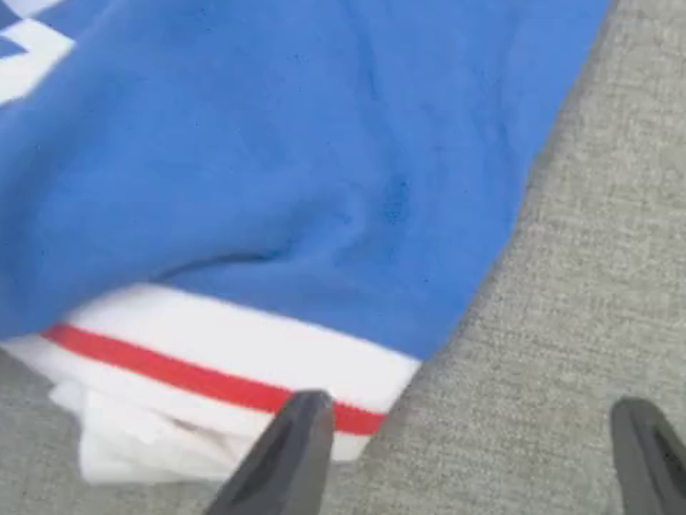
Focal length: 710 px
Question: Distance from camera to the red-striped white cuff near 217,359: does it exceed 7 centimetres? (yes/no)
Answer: yes

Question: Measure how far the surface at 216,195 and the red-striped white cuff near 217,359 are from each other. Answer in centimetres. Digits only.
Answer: 2.6

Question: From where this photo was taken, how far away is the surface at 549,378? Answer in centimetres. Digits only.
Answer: 11.7

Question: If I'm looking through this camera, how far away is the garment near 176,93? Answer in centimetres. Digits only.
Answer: 12.3

